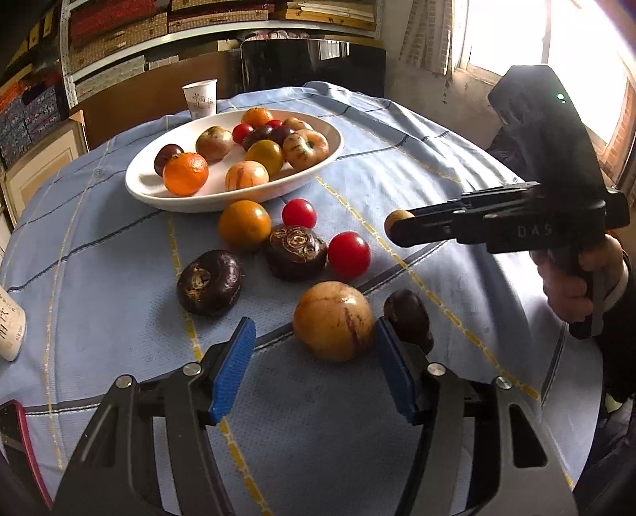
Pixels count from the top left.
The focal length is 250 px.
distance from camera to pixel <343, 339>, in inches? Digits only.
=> 4.4
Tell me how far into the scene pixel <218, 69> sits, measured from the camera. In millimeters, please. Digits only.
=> 895
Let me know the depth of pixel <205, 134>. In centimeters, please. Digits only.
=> 24.0
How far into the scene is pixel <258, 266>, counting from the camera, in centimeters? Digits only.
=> 17.4
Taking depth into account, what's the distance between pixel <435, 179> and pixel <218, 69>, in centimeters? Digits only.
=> 126.0
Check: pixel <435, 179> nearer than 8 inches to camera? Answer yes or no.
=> no
